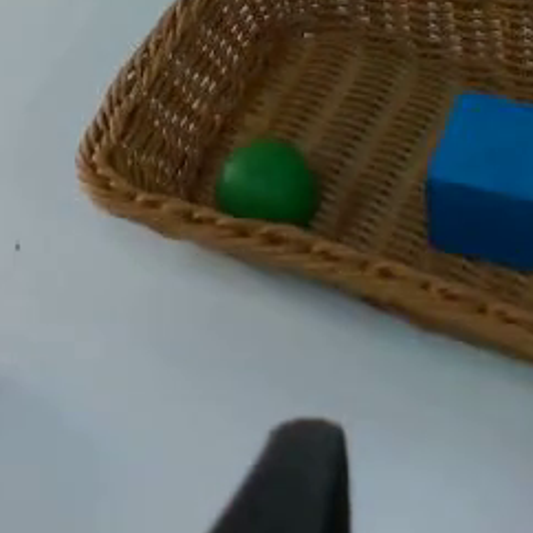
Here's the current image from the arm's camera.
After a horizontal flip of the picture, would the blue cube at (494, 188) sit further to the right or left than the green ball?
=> left
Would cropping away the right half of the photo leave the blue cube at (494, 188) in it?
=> no
